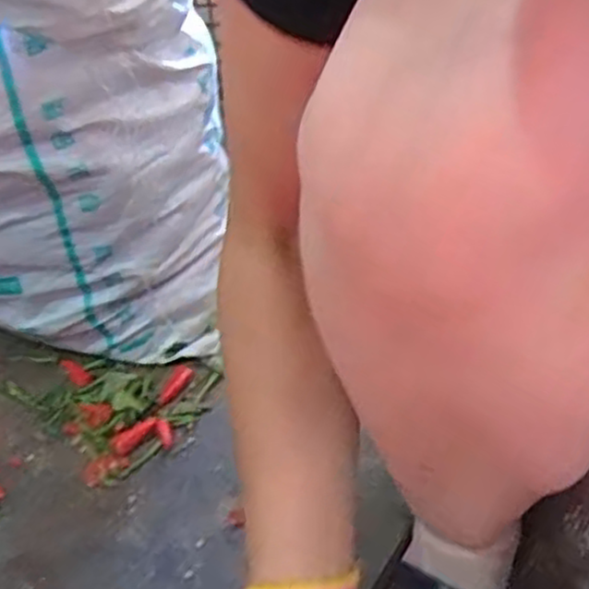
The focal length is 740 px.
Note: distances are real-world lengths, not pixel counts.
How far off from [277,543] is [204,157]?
17.18 inches

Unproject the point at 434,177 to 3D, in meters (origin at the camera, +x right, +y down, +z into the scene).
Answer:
(0.035, -0.030, 0.185)

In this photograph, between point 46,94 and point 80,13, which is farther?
point 46,94

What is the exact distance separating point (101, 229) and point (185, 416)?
0.185 metres

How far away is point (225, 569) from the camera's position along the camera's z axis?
56.6 centimetres

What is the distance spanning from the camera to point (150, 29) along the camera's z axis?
0.575 m

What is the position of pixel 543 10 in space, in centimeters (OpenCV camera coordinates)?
(5.8, -6.6, 16.8)

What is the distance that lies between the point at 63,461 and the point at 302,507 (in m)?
0.336

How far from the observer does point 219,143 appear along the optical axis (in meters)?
0.754

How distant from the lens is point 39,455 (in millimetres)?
653

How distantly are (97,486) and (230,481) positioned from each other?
112 mm

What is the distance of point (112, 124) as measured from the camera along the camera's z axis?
614 mm

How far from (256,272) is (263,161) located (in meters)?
0.058

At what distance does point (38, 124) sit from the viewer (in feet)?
1.906

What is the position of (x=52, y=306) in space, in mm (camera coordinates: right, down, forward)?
(-229, 9, 698)

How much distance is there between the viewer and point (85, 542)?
59.1cm

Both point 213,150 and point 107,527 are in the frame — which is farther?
point 213,150

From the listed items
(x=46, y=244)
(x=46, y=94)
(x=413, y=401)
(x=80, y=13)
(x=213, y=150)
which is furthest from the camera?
(x=213, y=150)

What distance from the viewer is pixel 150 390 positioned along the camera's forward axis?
0.697m

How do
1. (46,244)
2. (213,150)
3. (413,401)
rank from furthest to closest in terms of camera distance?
(213,150)
(46,244)
(413,401)

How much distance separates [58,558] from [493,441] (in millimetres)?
410

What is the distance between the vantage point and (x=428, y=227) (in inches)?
7.67
